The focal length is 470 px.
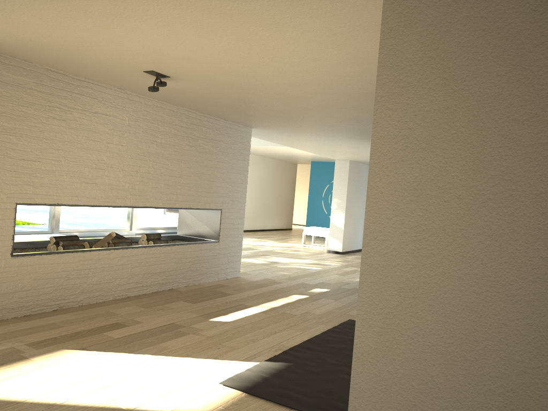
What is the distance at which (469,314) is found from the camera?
144 cm

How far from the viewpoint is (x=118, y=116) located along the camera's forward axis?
4.33 m

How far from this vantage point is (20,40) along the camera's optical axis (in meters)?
3.04

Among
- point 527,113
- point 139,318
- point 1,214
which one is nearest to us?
point 527,113

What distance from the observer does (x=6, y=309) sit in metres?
3.58

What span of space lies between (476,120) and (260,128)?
15.9 feet

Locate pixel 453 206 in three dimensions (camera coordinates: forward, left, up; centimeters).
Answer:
(148, -56, -2)

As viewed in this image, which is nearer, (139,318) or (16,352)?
(16,352)

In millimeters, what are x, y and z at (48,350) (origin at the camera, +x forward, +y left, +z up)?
(3021, 1433, -961)

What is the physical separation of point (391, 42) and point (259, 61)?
62.4 inches

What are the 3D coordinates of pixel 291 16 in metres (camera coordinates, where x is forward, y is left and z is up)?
(2.25, -0.08, 0.87)

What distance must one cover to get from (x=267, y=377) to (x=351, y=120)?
2.98 metres

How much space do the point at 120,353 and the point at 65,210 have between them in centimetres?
630

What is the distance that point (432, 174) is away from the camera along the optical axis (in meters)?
1.51

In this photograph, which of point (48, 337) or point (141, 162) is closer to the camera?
point (48, 337)

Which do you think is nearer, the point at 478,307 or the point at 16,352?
the point at 478,307

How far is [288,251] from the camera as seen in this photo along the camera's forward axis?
9.58 metres

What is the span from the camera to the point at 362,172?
34.3ft

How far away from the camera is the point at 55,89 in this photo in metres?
3.77

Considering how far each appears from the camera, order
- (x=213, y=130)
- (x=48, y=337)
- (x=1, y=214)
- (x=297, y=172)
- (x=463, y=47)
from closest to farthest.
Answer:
(x=463, y=47) → (x=48, y=337) → (x=1, y=214) → (x=213, y=130) → (x=297, y=172)

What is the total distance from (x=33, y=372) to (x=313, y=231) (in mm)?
8327

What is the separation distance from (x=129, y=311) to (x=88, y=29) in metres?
2.39

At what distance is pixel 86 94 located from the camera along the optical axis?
4.03 metres
